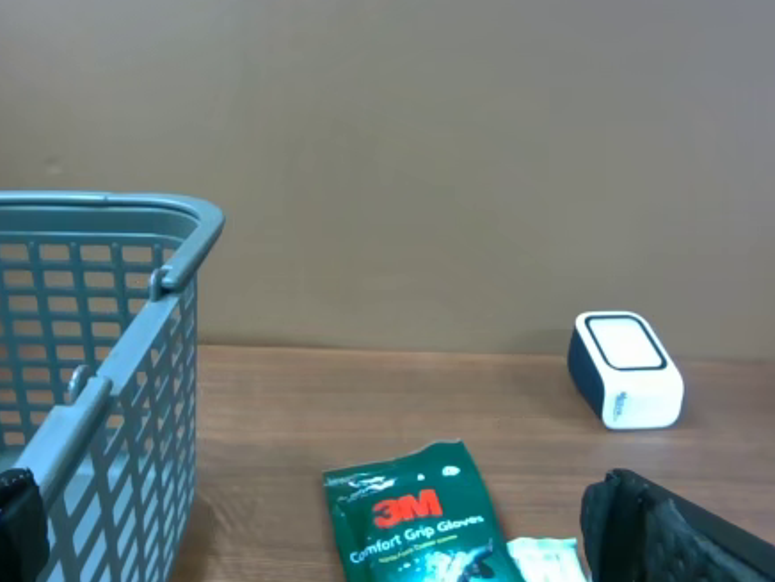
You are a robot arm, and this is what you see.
### Tell the distance of the fingers tips to the crinkled green glove packet at (425, 559). (Unit: centimeters) Number only.
39.2

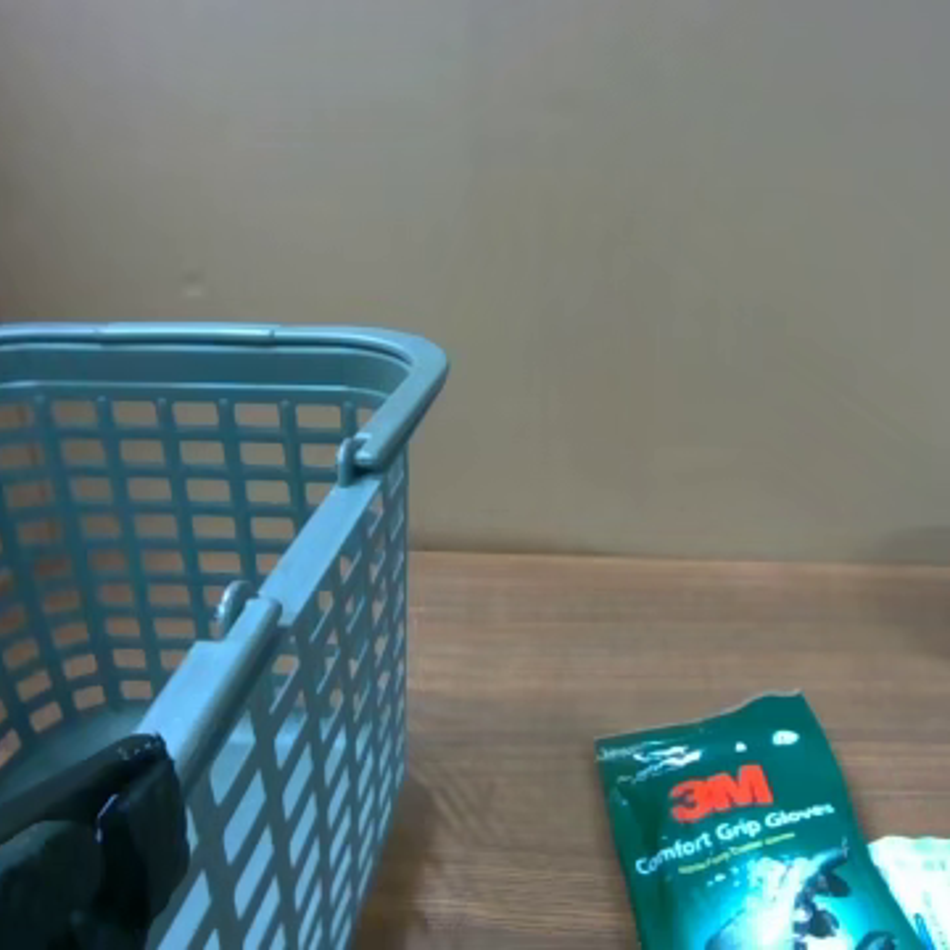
### Tell the distance of the fingers tips to the crinkled green glove packet at (742, 856). (Unit: centimeters) Number only.
39.5

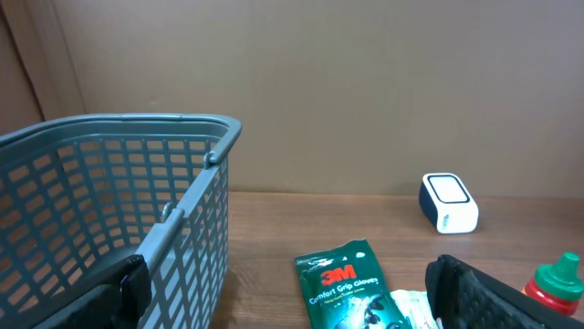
### Tell the distance of the fingers tips to the crinkled green glove packet at (349, 302). (Unit: centimeters) Number only.
39.0

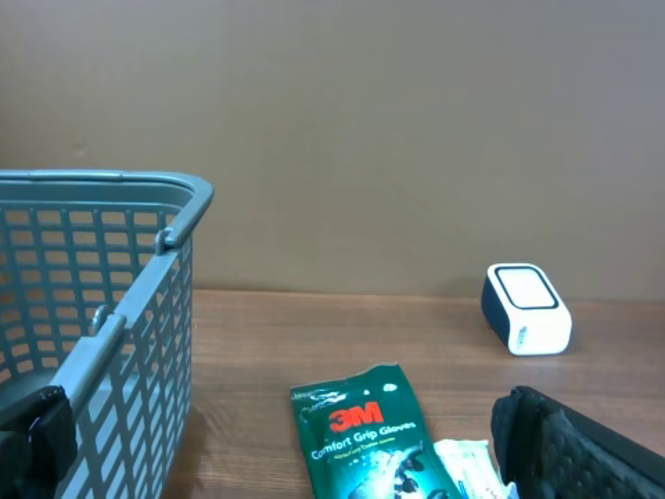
### Tell the distance of the fingers tips to the crinkled green glove packet at (367, 449). (Unit: centimeters) Number only.
39.6

